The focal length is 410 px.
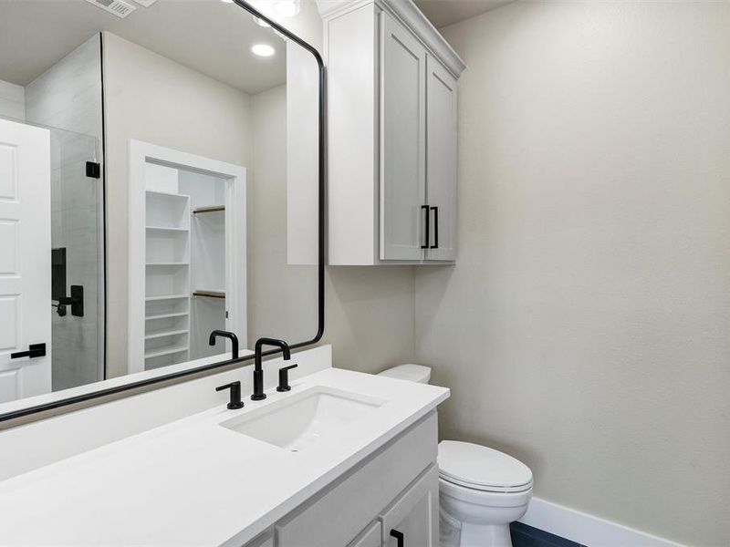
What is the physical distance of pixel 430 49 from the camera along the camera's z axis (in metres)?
1.83

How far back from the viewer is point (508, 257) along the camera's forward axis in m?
2.05

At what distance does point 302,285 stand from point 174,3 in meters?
0.96

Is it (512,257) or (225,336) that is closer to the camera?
(225,336)

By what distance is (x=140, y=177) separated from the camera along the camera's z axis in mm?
1031

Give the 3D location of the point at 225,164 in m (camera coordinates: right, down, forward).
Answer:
(-0.44, -0.34, 1.26)

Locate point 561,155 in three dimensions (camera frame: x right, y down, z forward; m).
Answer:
(0.92, -0.55, 1.91)

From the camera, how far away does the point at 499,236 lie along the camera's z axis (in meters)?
2.07

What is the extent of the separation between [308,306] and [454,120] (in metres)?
1.25

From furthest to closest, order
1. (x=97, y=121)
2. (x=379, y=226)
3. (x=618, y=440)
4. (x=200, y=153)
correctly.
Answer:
1. (x=618, y=440)
2. (x=379, y=226)
3. (x=200, y=153)
4. (x=97, y=121)

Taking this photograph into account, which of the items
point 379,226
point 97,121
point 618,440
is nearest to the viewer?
point 97,121

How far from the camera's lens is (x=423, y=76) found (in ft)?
5.82

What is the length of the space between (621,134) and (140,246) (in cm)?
193

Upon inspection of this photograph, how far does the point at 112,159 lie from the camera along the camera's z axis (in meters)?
0.97

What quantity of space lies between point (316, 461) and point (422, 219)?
1184 mm

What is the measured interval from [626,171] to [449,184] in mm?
759

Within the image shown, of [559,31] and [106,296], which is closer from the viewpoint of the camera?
[106,296]

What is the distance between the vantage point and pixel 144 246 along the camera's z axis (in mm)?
1041

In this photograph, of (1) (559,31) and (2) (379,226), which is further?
(1) (559,31)

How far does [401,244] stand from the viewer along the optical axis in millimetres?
1612

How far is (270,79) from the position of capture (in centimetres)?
140

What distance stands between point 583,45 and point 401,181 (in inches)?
43.9

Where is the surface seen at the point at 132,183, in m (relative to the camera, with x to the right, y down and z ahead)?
(-0.59, -0.23, 1.01)
